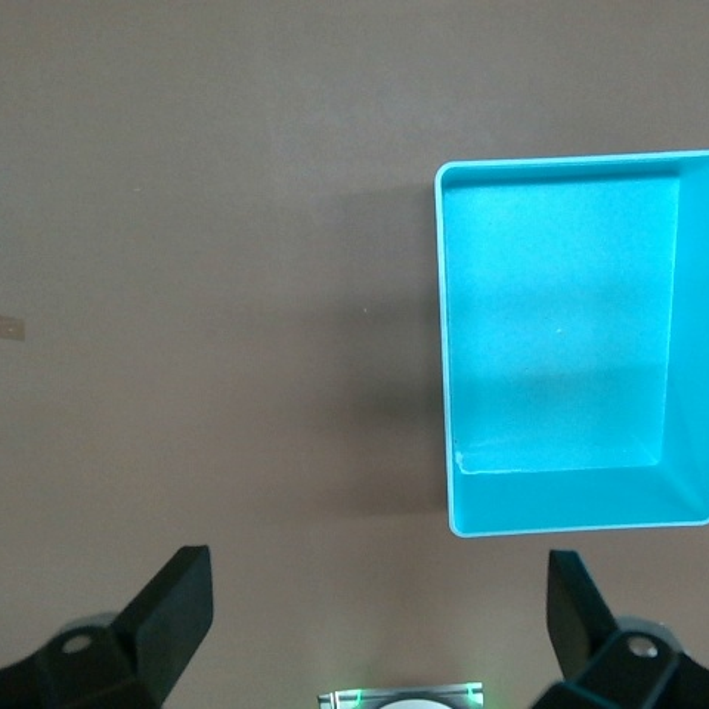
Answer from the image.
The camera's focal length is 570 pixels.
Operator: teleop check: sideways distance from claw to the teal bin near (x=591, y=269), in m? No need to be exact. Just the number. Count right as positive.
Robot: 0.18
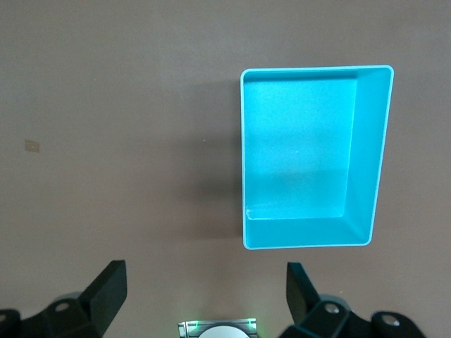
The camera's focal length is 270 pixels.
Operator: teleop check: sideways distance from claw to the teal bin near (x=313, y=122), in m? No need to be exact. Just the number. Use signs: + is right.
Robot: 0.19
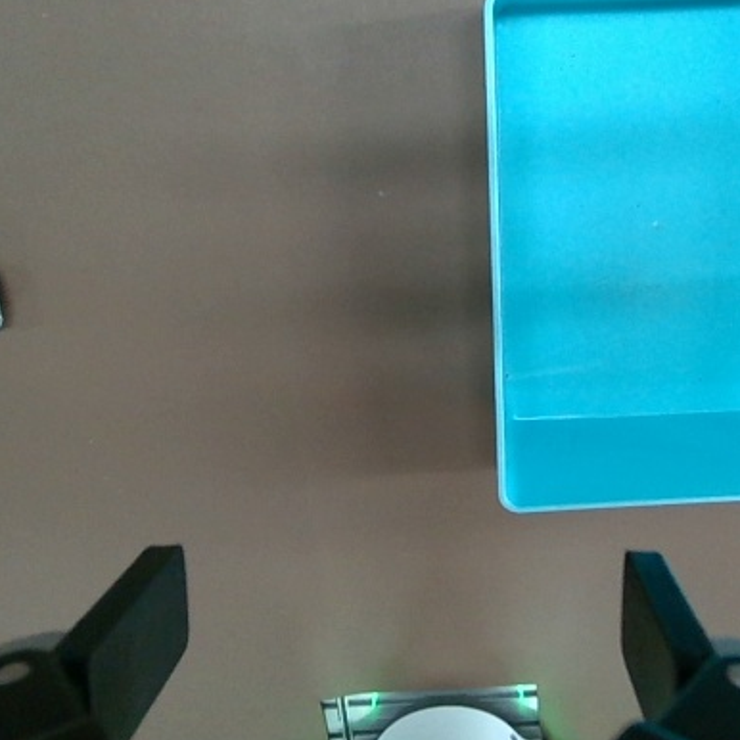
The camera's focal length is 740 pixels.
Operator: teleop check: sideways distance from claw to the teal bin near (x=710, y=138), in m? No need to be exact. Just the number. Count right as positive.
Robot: 0.18
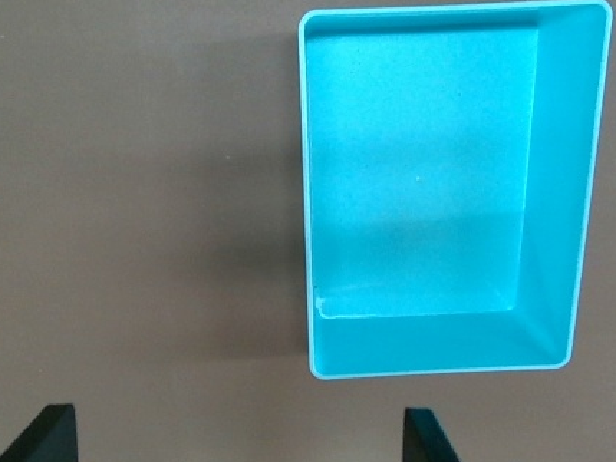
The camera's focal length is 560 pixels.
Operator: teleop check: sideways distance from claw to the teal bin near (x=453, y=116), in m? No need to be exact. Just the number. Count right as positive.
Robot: 0.18
